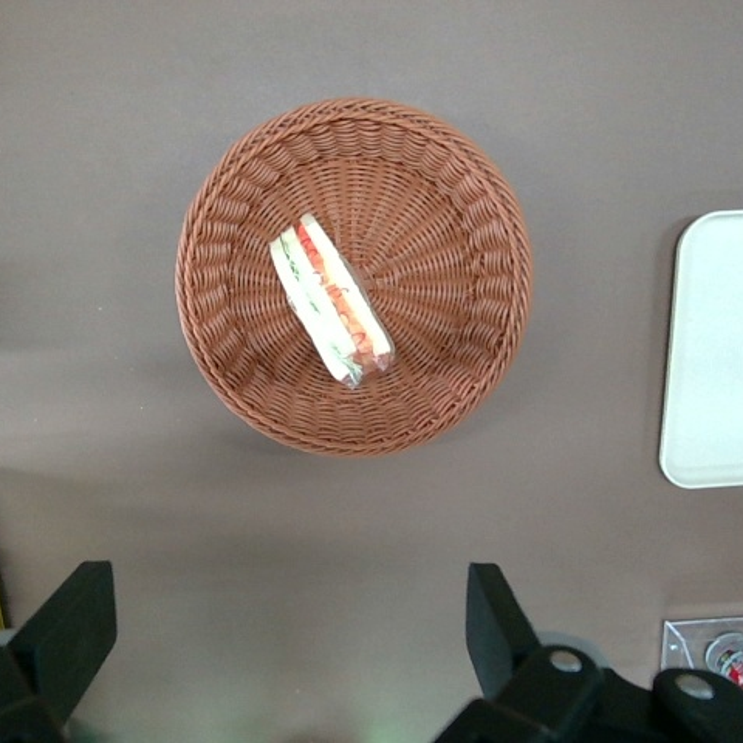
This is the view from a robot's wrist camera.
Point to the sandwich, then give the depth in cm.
<332, 302>, 45.7 cm

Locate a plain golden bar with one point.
not in the image

